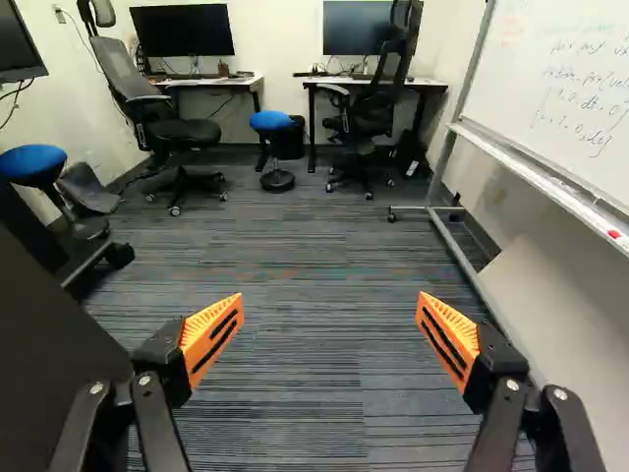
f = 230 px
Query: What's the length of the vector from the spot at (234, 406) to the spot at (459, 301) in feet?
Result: Roughly 3.7 ft
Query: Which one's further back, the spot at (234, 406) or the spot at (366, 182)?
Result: The spot at (366, 182)
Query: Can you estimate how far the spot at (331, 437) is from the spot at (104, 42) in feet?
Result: Roughly 7.9 ft
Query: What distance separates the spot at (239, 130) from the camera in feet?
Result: Roughly 8.9 ft
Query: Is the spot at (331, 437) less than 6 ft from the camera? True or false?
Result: True
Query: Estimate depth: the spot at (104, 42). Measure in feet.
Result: Roughly 4.5 ft
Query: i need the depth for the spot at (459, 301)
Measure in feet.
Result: Roughly 4.0 ft
